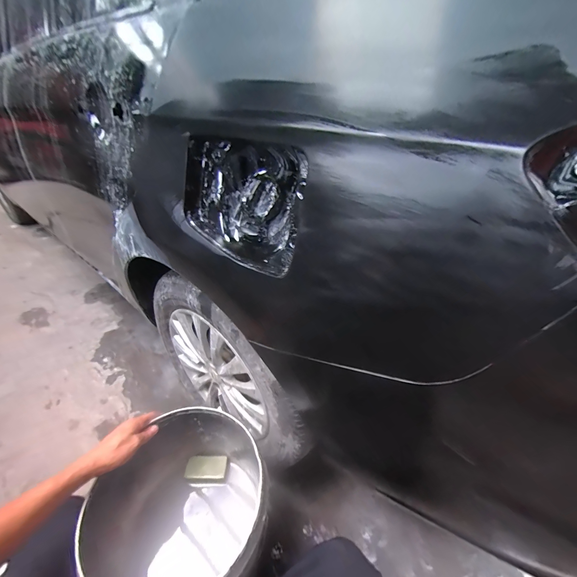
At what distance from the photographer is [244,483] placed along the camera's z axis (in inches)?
34.67

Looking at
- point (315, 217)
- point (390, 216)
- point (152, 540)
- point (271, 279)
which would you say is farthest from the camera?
point (152, 540)

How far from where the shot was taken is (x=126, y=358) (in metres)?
1.180

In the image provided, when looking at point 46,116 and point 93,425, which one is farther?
point 93,425

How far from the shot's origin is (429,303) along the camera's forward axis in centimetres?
28.5

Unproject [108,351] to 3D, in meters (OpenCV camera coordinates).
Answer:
(-0.778, 0.272, 1.200)

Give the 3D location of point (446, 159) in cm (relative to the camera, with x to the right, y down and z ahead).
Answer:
(13.6, -11.1, 23.9)

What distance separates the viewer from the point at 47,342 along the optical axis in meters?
1.238

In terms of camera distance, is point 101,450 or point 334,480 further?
point 334,480

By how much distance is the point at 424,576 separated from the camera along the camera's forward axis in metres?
0.665

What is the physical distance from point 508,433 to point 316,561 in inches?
15.75

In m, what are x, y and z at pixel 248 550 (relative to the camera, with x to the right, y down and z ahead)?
(-0.063, 0.413, 0.439)

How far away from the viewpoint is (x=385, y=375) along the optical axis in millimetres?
342

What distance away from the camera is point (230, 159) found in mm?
424

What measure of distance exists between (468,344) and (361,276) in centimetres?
12.4

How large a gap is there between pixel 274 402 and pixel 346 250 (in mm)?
390

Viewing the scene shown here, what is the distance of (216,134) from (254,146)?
5.9 cm

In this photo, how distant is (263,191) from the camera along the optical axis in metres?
0.403

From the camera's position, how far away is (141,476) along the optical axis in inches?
24.20

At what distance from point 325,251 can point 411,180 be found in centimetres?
11.3

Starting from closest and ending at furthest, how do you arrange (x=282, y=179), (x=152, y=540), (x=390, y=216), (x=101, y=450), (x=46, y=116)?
(x=390, y=216) → (x=282, y=179) → (x=101, y=450) → (x=46, y=116) → (x=152, y=540)

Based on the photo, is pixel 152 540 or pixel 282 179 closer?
pixel 282 179

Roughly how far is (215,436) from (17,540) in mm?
342
